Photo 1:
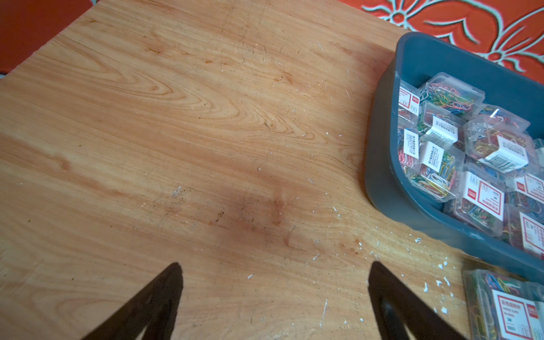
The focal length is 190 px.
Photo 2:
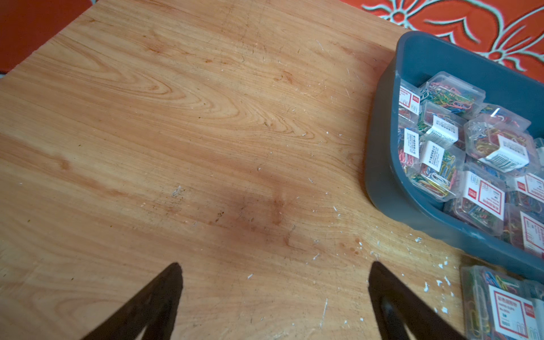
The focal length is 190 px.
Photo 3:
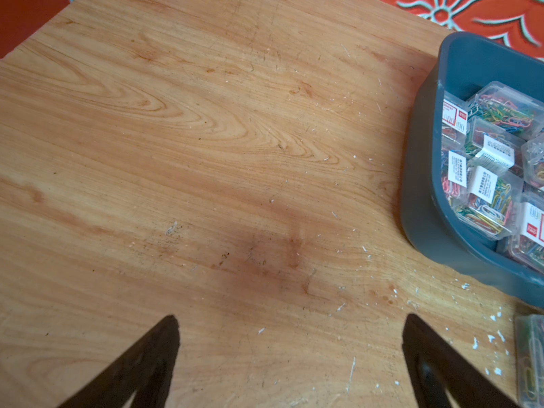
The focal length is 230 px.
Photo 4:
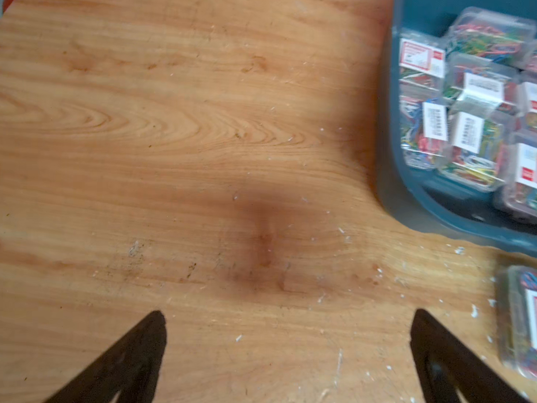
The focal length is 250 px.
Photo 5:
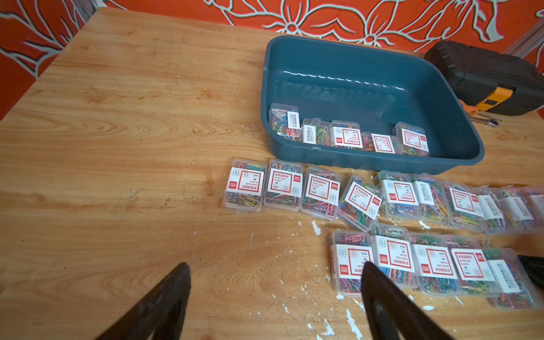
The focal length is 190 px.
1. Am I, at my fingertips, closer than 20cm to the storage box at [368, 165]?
nope
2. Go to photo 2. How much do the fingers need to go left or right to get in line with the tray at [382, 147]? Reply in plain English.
About 10.4cm to the right, I think.
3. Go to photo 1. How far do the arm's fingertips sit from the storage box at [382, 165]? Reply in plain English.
My estimate: 14.2cm.
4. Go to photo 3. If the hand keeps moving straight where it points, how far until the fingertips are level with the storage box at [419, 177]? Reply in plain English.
11.1cm from the fingertips.
